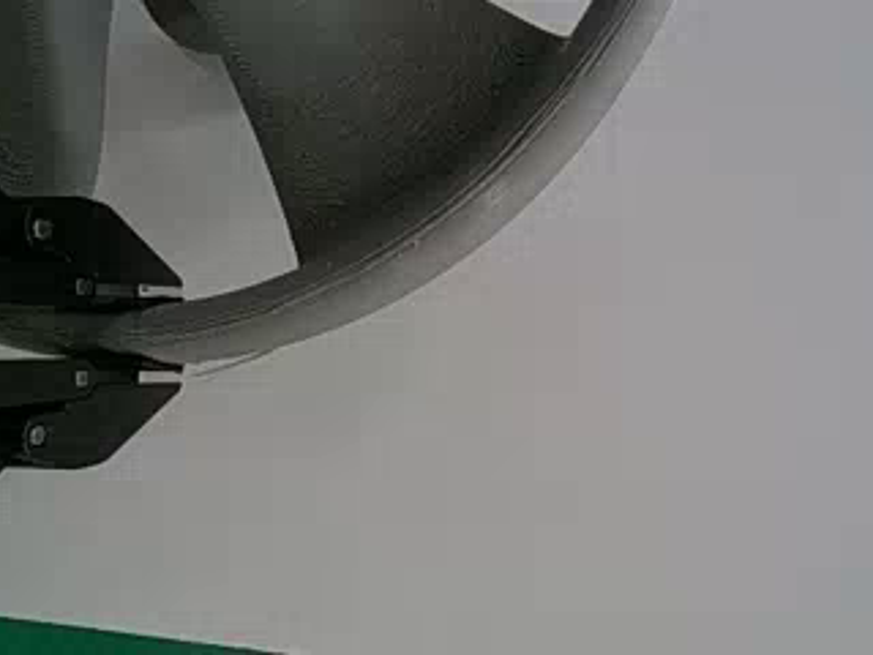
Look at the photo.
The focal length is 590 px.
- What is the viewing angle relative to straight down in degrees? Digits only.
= 4
